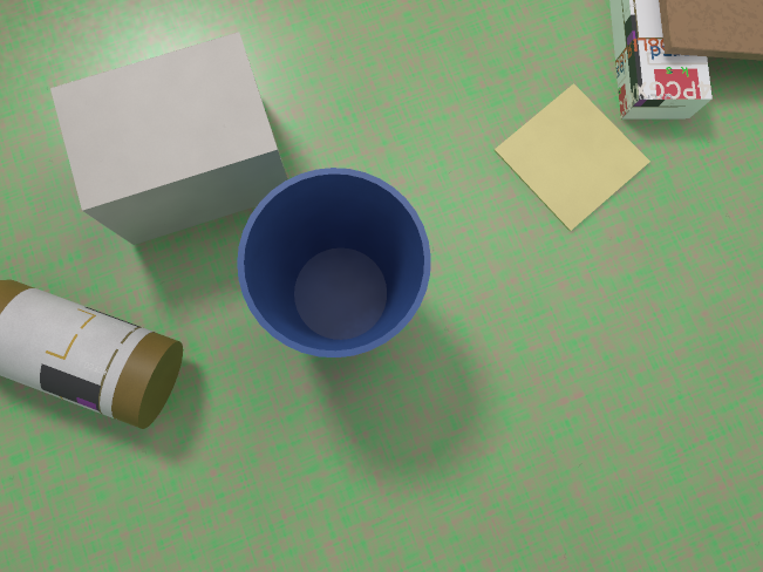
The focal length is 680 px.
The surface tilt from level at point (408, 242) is 83°.
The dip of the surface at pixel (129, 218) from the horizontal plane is 90°.
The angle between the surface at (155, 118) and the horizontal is 0°.
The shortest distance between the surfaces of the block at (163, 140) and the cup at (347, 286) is 1.1 in.
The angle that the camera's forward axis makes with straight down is 9°.
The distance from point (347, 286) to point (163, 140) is 5.2 in.
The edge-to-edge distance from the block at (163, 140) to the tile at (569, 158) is 5.0 in.
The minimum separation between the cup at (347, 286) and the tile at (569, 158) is 3.9 in.
